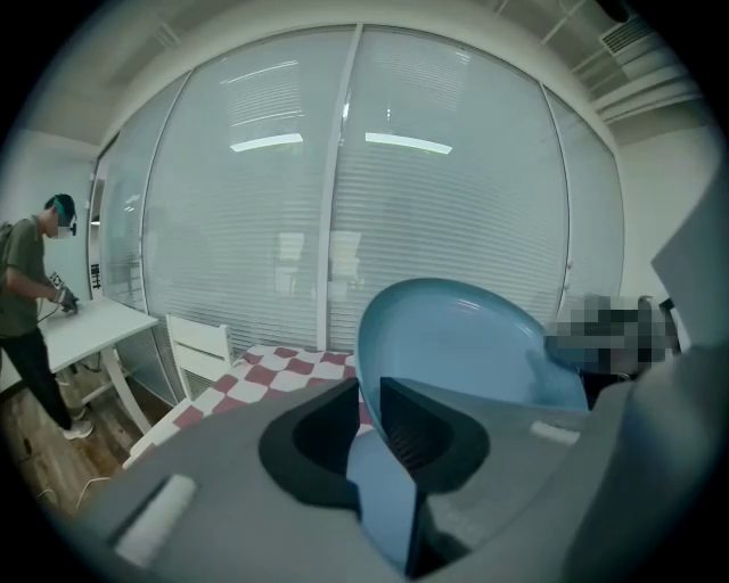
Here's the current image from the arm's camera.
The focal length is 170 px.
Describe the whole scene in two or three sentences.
A gripper is at the rim of a blue dish over a table with a red-and-white checked cloth, with a white chair beside it. Behind it are large frosted glass panels with horizontal stripes. At the far left, a person in a green shirt and dark trousers stands working at a white table.
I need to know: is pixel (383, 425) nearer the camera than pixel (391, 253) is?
yes
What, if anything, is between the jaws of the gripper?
The gripper's jaws are at the rim of a blue dish.
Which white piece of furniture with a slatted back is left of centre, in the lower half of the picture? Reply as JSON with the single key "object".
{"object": "chair"}
